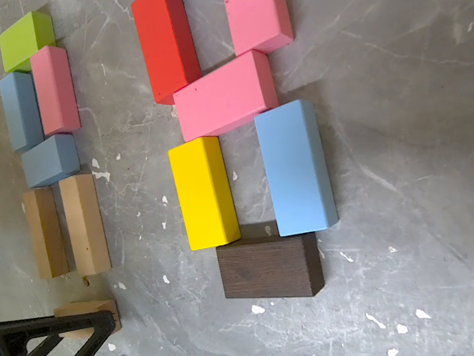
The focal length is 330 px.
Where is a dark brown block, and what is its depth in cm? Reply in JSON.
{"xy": [268, 267], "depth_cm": 17.9}
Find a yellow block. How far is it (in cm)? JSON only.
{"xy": [196, 161], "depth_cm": 19.3}
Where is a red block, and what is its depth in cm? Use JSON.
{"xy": [160, 16], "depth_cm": 19.3}
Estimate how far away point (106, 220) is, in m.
0.269
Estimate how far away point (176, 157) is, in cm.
20.0
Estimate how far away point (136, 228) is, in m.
0.251
